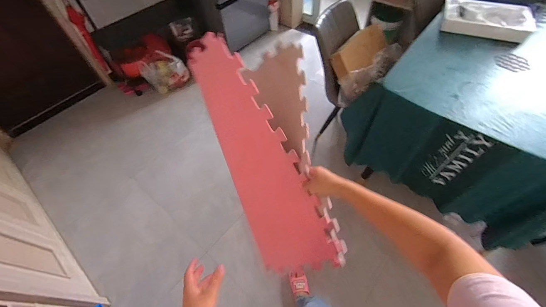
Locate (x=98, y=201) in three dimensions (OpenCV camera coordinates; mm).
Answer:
(-1255, 343, 1752)

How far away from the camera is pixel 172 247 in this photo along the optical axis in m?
1.494

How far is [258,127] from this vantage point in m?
0.564

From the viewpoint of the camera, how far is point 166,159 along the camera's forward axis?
6.499 ft

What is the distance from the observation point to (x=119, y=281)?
1378 mm

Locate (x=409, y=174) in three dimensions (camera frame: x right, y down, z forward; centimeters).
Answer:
(69.7, 10.5, 124.2)

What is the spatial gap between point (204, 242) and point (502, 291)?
1433mm

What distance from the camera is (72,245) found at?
153.4cm

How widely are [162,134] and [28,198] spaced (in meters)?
0.957

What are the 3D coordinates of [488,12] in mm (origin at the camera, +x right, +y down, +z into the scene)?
(1070, -704, 1211)

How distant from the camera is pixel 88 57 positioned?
2.172 metres

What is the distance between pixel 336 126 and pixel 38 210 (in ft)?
6.615

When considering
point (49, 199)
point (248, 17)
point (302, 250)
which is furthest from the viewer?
point (248, 17)

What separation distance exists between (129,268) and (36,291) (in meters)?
0.481

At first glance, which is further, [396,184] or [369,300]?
[396,184]

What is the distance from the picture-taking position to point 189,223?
1583 mm

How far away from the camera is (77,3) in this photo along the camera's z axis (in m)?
1.691

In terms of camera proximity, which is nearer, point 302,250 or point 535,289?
point 302,250

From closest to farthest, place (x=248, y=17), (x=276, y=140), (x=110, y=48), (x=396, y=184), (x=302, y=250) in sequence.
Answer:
(x=276, y=140) → (x=302, y=250) → (x=396, y=184) → (x=110, y=48) → (x=248, y=17)

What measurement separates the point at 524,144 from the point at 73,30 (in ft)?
9.366

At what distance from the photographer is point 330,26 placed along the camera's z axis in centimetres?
123.4

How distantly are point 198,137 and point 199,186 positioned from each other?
1.669 ft

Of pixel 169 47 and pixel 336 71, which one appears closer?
pixel 336 71
